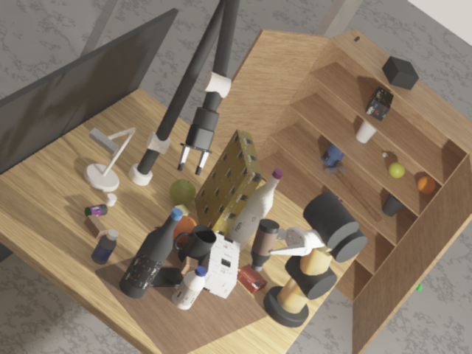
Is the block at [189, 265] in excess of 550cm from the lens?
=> no
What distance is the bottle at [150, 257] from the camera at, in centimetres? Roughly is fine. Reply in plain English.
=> I'd say 292cm.
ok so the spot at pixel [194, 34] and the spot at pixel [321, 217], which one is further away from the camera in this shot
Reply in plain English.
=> The spot at pixel [194, 34] is further.
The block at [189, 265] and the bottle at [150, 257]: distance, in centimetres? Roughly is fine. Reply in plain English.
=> Straight line: 26cm.
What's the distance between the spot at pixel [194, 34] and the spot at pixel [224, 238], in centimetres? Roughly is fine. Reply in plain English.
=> I get 250cm.
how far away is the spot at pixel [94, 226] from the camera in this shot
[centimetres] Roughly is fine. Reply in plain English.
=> I'd say 311cm.
